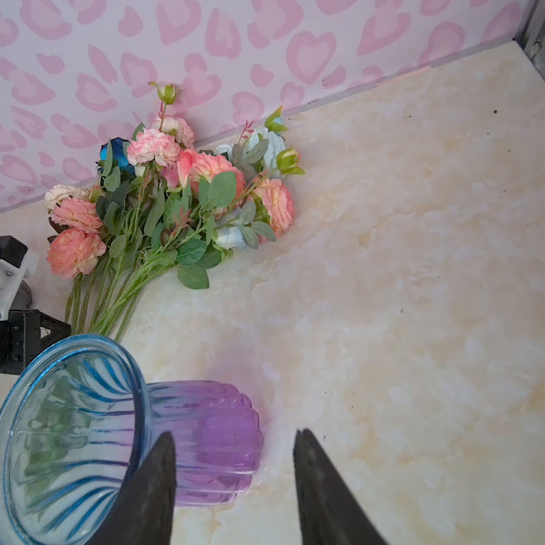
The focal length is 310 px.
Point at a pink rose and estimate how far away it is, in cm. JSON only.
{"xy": [76, 250], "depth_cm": 43.1}
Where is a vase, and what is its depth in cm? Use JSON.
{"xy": [82, 418], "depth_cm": 19.2}
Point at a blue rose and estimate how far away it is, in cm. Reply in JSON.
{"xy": [118, 142], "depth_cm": 49.5}
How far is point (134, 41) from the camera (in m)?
0.444
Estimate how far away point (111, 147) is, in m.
0.475
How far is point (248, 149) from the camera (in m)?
0.435
